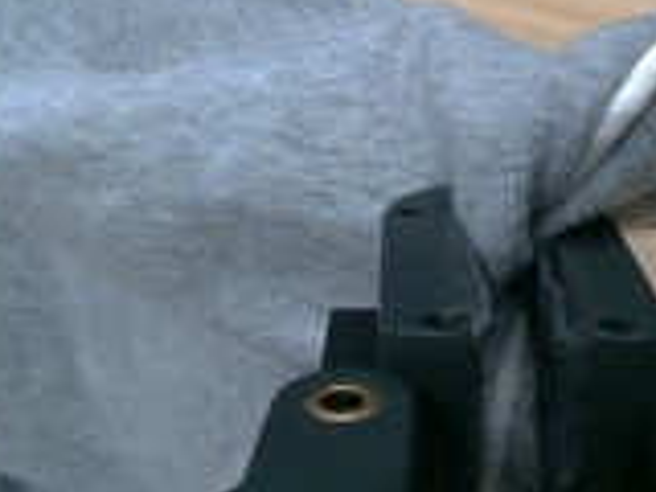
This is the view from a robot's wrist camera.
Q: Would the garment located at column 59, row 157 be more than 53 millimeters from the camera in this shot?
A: yes
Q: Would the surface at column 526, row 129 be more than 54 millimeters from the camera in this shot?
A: yes
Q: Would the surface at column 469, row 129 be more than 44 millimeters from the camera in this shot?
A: yes
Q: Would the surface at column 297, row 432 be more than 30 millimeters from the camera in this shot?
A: yes
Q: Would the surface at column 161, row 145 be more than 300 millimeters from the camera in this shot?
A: no
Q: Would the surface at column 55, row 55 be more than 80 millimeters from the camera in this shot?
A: yes
